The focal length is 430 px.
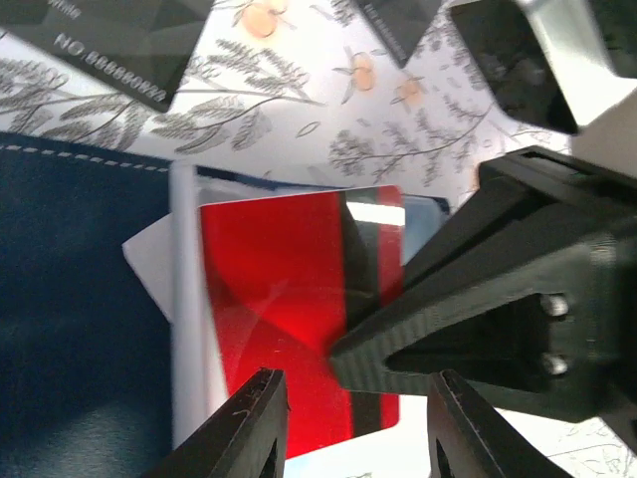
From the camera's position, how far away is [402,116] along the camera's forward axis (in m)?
0.19

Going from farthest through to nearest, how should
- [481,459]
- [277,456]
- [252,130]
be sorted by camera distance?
[252,130] → [277,456] → [481,459]

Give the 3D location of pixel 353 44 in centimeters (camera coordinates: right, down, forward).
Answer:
(1.4, -7.7, 17.0)

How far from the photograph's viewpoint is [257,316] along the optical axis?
12.2 cm

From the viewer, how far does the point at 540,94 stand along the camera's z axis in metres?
0.11

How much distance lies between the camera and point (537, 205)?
0.12 m

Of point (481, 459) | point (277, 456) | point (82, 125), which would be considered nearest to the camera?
point (481, 459)

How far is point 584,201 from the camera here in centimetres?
11.1

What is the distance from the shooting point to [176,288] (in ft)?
0.39

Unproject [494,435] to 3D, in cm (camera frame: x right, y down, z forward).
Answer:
(2.6, 2.9, 6.2)

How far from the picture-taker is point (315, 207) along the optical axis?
0.387 feet

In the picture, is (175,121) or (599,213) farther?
(175,121)

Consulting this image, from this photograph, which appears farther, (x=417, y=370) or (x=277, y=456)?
(x=417, y=370)

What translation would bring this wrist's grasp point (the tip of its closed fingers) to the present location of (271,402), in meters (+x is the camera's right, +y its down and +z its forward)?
(-0.018, -0.003, -0.011)

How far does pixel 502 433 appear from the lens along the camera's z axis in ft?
0.20

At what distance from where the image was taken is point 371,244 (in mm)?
122

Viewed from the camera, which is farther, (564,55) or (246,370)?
(246,370)

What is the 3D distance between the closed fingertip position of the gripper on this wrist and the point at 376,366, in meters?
0.03

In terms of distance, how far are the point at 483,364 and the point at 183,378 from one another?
0.09 metres

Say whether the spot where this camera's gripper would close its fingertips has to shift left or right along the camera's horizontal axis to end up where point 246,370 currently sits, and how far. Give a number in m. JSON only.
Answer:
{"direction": "left", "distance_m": 0.029}

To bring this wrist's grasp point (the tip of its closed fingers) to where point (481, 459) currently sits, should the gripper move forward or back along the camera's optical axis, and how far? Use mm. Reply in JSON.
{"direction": "back", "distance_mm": 36}

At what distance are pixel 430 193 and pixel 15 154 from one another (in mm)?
153

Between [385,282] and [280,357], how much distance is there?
37 millimetres

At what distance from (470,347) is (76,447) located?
0.372ft

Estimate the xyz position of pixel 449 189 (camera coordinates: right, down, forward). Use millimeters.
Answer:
(64, -24, 205)

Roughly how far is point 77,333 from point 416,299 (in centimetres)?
8.9

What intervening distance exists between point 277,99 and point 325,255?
6.2 centimetres
